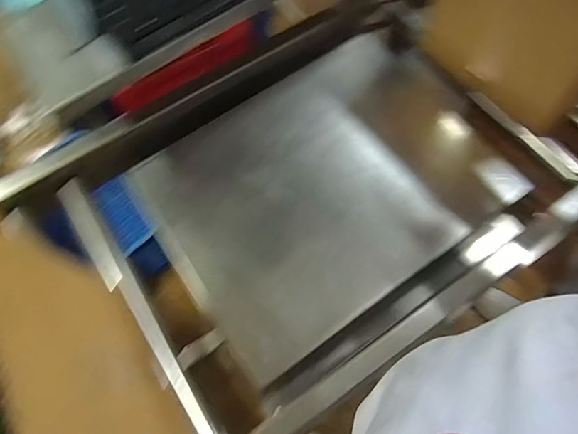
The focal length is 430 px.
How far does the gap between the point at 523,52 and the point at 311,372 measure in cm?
61.7

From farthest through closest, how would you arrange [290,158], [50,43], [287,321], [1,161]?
[1,161] → [290,158] → [287,321] → [50,43]

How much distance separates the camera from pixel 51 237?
697mm

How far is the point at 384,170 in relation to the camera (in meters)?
0.69

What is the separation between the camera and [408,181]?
2.246 feet

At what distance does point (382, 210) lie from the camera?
671mm

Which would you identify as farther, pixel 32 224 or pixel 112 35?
pixel 32 224

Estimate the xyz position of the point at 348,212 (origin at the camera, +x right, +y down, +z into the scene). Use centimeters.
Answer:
(9.6, -0.7, 68.2)

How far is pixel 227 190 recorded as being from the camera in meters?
0.71

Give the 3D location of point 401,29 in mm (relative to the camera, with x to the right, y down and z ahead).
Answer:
(217, -361, 817)

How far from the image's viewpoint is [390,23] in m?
0.82

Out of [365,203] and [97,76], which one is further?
[365,203]

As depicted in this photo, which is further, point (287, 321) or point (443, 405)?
point (287, 321)

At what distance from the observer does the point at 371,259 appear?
25.61 inches

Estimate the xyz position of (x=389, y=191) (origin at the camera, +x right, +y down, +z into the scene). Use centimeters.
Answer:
(16.1, -4.0, 67.9)

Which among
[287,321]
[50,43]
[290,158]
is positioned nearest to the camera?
[50,43]

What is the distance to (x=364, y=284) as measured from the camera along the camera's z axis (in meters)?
0.64

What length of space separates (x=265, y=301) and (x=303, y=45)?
47.9 cm

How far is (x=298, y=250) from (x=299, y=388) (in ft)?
0.69

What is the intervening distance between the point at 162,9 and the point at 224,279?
0.39 m

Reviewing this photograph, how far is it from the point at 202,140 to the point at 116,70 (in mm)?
194

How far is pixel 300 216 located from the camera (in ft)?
2.27

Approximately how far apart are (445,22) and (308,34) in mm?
270
